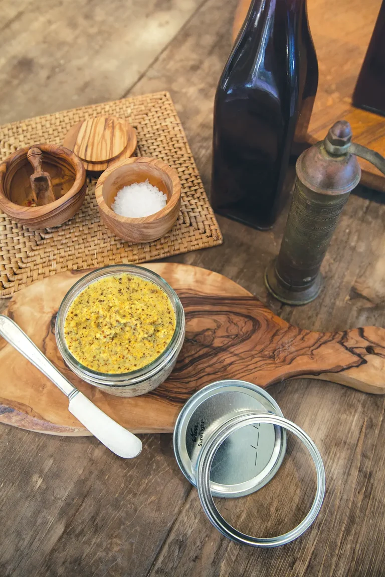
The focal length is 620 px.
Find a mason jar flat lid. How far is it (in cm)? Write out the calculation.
Pixel: (239, 447)
Opposite edges: (204, 387), (258, 488)
Apparent span = sqrt((258 - 204)^2 + (488 - 387)^2) = 115 px
Physical span ≈ 8.2 cm
Distance = focal length * physical span / apparent span = 620 * 8.2 / 115 = 44.2 cm
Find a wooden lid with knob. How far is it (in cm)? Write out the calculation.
Pixel: (102, 141)
Opposite edges: (63, 145), (136, 138)
Apparent span = sqrt((136 - 63)^2 + (145 - 138)^2) = 73 px
Physical span ≈ 6.6 cm
Distance = focal length * physical span / apparent span = 620 * 6.6 / 73 = 56.1 cm
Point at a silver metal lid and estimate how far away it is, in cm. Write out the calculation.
Pixel: (209, 463)
Opposite edges: (227, 422), (285, 542)
Apparent span = sqrt((285 - 227)^2 + (542 - 422)^2) = 133 px
Physical span ≈ 9.0 cm
Distance = focal length * physical span / apparent span = 620 * 9.0 / 133 = 42.0 cm
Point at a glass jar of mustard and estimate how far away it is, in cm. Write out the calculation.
Pixel: (121, 329)
Opposite edges: (99, 269), (143, 393)
Apparent span = sqrt((143 - 99)^2 + (393 - 269)^2) = 132 px
Physical span ≈ 9.2 cm
Distance = focal length * physical span / apparent span = 620 * 9.2 / 132 = 43.2 cm
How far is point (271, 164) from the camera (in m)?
0.496
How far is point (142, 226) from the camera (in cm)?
50.0
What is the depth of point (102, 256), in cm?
53.9
